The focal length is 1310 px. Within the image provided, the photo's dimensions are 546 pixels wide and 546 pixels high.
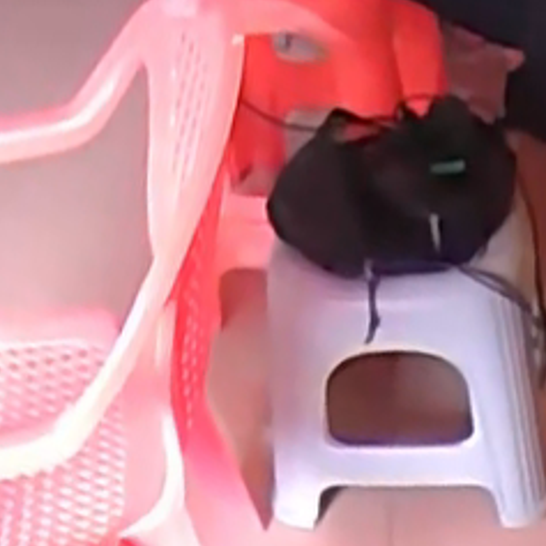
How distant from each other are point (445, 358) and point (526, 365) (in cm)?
8.6

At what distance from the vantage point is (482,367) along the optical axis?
1.287m

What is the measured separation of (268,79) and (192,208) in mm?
688

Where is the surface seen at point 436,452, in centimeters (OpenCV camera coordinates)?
(17.1, 18.8, 135.4)

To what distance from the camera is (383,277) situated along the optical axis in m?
1.251

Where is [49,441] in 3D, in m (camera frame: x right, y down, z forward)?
(-0.147, 0.111, 0.872)

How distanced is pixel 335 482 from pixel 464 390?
0.627ft

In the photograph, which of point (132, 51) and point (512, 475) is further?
point (512, 475)

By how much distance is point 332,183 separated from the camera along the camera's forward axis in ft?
4.317

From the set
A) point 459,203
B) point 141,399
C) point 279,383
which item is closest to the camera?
point 141,399

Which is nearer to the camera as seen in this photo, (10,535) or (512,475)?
(10,535)

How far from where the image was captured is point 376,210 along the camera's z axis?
1.283m

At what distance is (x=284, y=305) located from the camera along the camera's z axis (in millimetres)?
1371

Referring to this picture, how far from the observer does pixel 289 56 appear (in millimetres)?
1718

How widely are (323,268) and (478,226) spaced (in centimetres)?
15.7

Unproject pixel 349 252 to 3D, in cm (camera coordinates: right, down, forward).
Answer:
(7.3, -2.0, 126.3)

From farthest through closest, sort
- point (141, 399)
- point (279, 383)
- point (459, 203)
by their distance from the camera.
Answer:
point (279, 383) → point (459, 203) → point (141, 399)

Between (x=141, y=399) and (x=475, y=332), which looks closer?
(x=141, y=399)

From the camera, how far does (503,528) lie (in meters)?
1.392

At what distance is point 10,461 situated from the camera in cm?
88.5

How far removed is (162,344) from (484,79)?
3.846 feet

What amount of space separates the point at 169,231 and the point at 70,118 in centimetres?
12.3

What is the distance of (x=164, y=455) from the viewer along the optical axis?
1.000 metres
